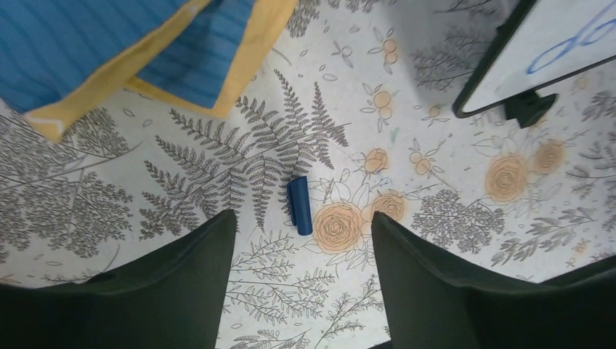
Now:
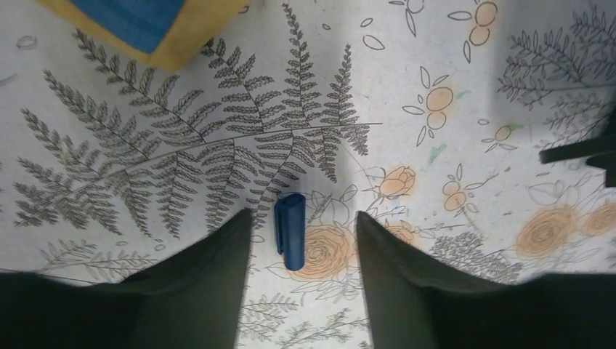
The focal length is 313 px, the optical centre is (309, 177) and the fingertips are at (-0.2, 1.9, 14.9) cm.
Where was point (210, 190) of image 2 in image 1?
[254, 191]
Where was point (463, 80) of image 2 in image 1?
[392, 85]
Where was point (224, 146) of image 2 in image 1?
[257, 159]
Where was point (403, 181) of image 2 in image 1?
[379, 159]
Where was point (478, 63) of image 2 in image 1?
[397, 73]
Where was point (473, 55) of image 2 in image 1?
[392, 69]
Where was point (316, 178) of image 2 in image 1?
[320, 169]
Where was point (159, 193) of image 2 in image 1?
[222, 199]
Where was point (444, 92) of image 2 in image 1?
[384, 94]
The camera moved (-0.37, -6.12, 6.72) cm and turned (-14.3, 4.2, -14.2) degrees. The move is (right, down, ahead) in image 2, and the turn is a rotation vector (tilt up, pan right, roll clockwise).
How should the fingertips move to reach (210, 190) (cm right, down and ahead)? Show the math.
Match in image 1: (254, 191)
Lens distortion: small
With the camera's turn undone = (254, 191) rotated by (14.3, -4.2, 14.2) degrees = (236, 95)
Shift in y = 95 − 190 = -95 px
Pixels from centre = 95 − 177 = -82 px
Depth = (focal length × move down − pixels from centre × move ahead) / shift = (313 × (-6.12) − (-82) × 6.72) / (-95) = (-1915.56 − (-551.04)) / (-95) = -1364.52 / (-95) = 14.4 cm
Right of the camera = (x − centre x) × depth / focal length = (210 − 309) × 14.4 / 313 = -4.6 cm
Down from the camera = (y − centre y) × depth / focal length = (190 − 177) × 14.4 / 313 = 0.6 cm
Offset = (right, down, depth) − fingertips = (-4.6, 0.6, 14.4) − (-0.2, 1.9, 14.9) = (-4.4, -1.3, -0.5) cm
Between the fingers? maybe
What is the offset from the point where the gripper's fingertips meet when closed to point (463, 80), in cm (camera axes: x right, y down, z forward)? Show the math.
Match in image 1: (392, 85)
Lens distortion: small
With the camera's turn undone = (392, 85) rotated by (14.3, -4.2, 14.2) degrees = (407, 19)
Shift in y = 19 − 80 = -61 px
Pixels from centre = 19 − 177 = -158 px
Depth = (focal length × move down − pixels from centre × move ahead) / shift = (313 × (-6.12) − (-158) × 6.72) / (-61) = (-1915.56 − (-1061.76)) / (-61) = -853.8 / (-61) = 14.0 cm
Right of the camera = (x − centre x) × depth / focal length = (463 − 309) × 14.0 / 313 = 6.9 cm
Down from the camera = (y − centre y) × depth / focal length = (80 − 177) × 14.0 / 313 = -4.3 cm
Offset = (right, down, depth) − fingertips = (6.9, -4.3, 14.0) − (-0.2, 1.9, 14.9) = (7.1, -6.2, -0.9) cm
Between the fingers? no
